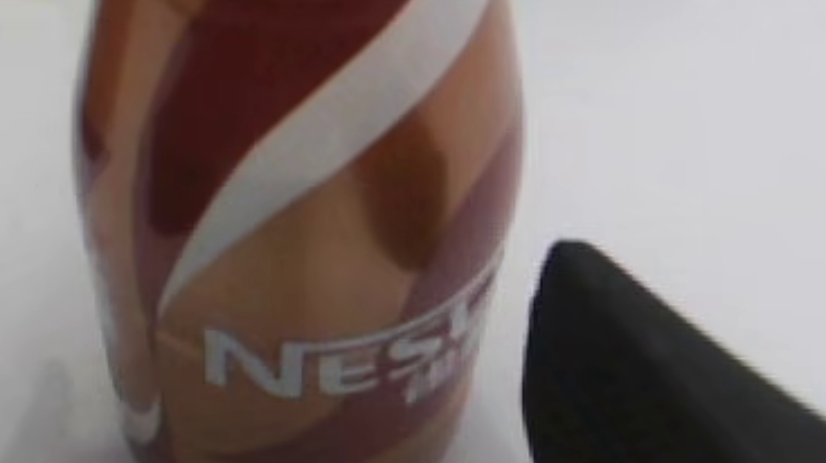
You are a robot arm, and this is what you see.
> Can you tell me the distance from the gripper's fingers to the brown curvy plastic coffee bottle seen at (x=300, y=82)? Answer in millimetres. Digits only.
34
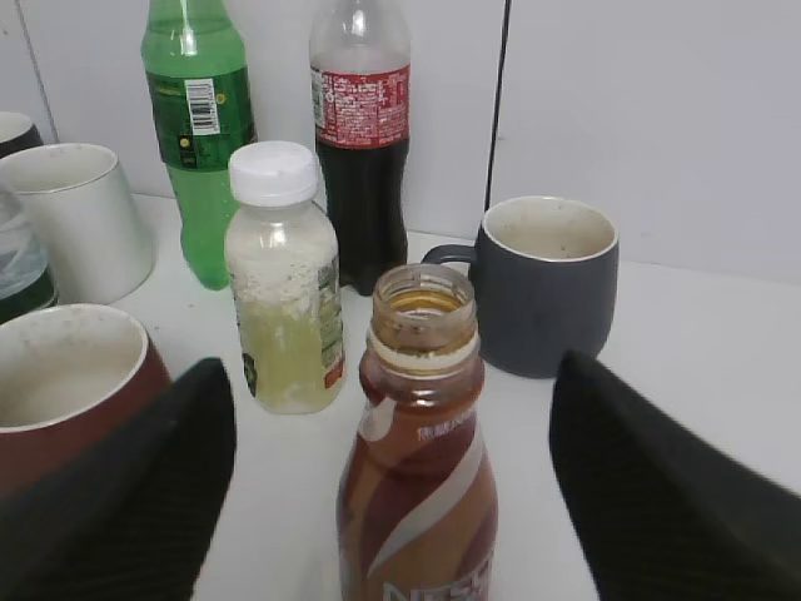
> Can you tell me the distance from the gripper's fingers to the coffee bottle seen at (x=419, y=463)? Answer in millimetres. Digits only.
61
